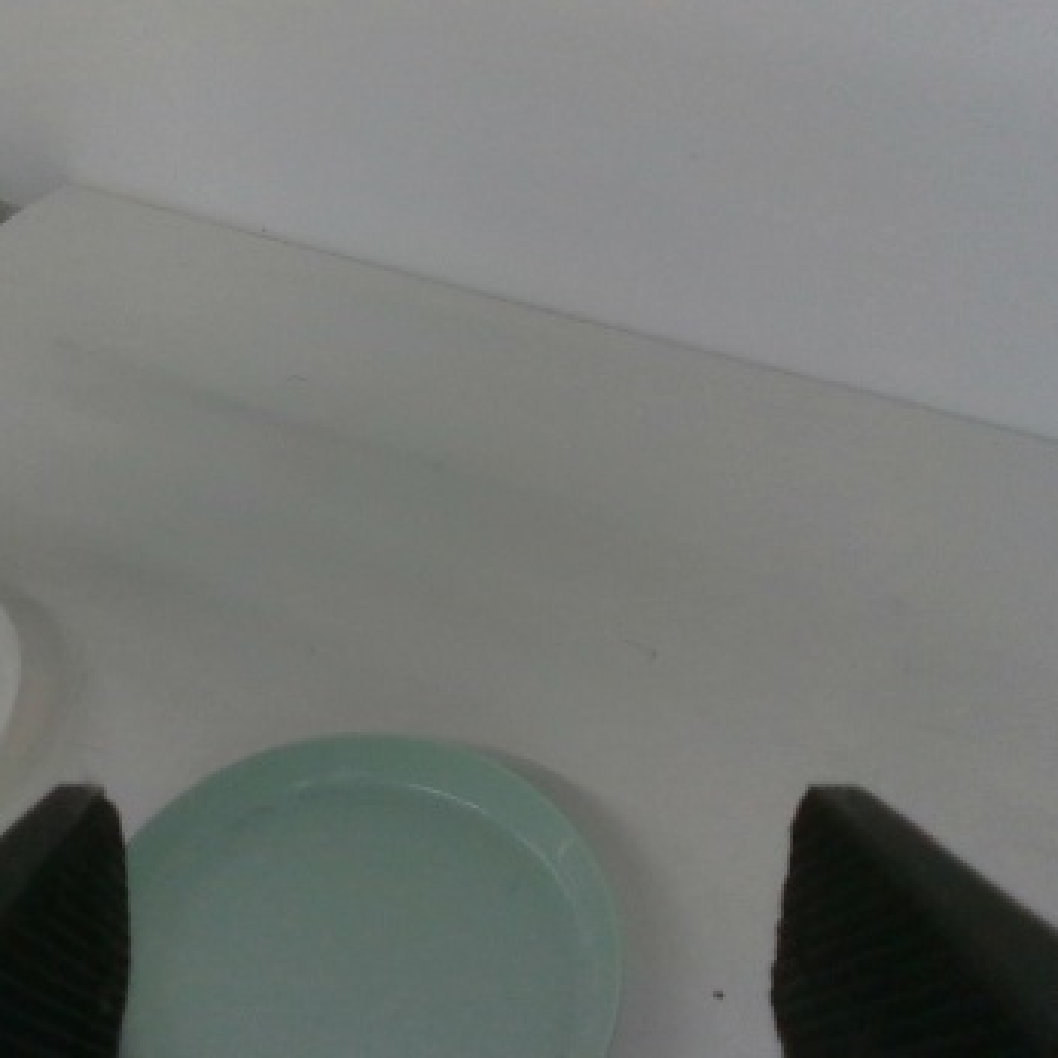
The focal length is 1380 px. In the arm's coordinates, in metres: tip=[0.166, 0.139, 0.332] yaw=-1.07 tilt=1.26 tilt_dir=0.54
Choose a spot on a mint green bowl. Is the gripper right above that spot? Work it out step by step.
Mint green bowl: pixel (355, 907)
Where the gripper would land: below the image
Error right in the image ~ -0.055 m
Error up in the image ~ 0.228 m
Image right, in the arm's axes = (cos(yaw), sin(yaw)) = (cos(-1.07), sin(-1.07)) = (0.480, -0.877)
Image up, in the arm's axes = (-sin(yaw), cos(yaw)) = (0.877, 0.480)
Move = error right * image right + error up * image up = -0.055 * (0.480, -0.877) + 0.228 * (0.877, 0.480) = (0.174, 0.158) m
New position = tip + move = (0.166, 0.139) + (0.174, 0.158) = (0.340, 0.297) m
Distance to move = sqrt(0.174**2 + 0.158**2) = 0.235 m
Lined up (within 0.02 m)? 0.235 >= 0.02, so no
